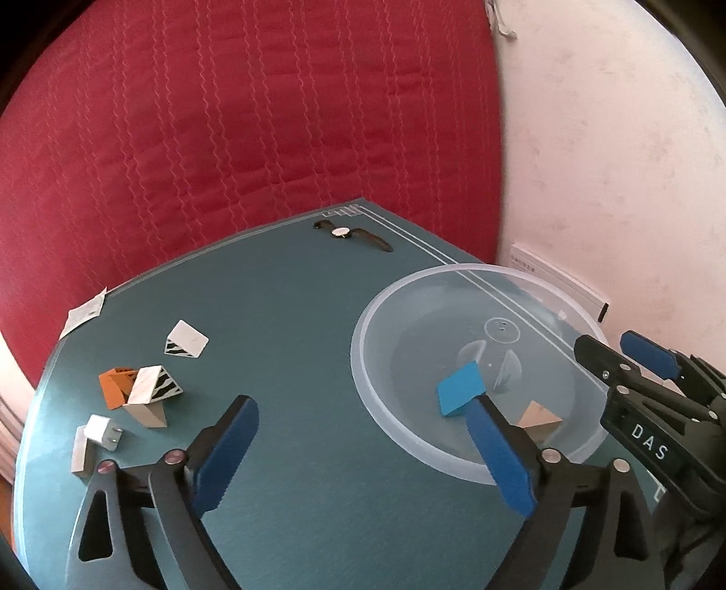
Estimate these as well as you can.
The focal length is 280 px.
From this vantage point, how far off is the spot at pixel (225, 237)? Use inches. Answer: 20.6 in
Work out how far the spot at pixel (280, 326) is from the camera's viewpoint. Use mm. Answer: 282 mm
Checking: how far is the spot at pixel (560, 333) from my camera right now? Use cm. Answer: 23.0 cm
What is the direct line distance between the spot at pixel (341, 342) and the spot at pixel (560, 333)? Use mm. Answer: 218 mm
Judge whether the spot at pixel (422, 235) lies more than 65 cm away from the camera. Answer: nope
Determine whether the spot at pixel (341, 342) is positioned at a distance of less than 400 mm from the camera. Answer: yep
